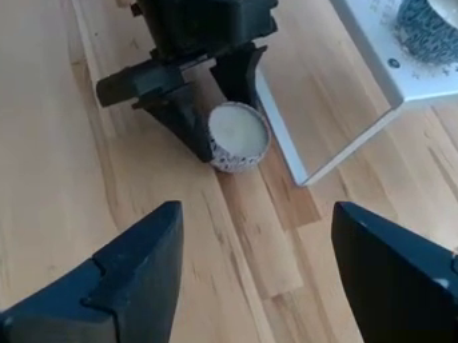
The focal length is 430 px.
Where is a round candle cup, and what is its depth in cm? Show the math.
Pixel: (238, 130)
Edge pixels: (237, 102), (242, 170)
Size in pixels = √((242 − 237)² + (170 − 102)²) = 68 px
True size ≈ 6.4 cm
Distance from the camera = focal length × true size / size in pixels = 430 × 6.4 / 68 = 40.5 cm
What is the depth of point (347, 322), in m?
0.365
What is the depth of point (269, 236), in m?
0.381
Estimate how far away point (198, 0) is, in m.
0.326
